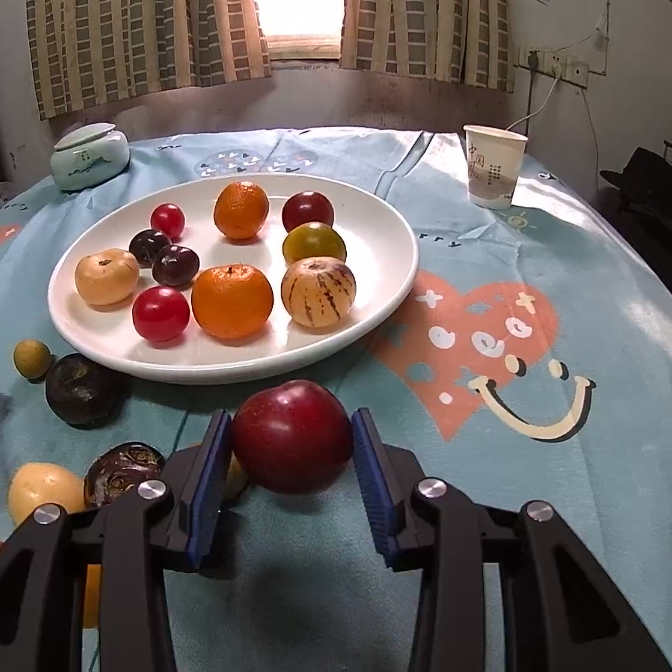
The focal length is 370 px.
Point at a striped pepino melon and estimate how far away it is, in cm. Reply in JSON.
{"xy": [318, 291], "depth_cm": 18.8}
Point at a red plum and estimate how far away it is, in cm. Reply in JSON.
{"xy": [291, 435], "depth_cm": 10.8}
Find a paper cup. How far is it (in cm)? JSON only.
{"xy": [493, 164], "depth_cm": 31.5}
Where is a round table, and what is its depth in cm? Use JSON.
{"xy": [570, 246], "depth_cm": 26.4}
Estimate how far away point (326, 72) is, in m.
0.883
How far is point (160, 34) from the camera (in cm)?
75.9
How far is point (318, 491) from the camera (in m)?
0.114
